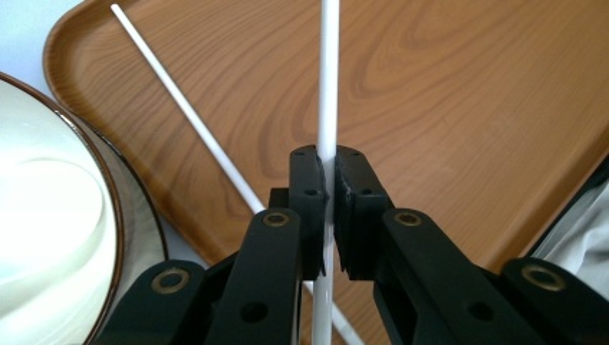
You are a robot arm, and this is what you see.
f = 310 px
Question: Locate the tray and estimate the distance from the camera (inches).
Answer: <458, 108>, 8 in

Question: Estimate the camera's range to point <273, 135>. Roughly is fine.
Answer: 7 in.

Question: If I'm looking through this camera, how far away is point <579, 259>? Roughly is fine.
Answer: 8 in.

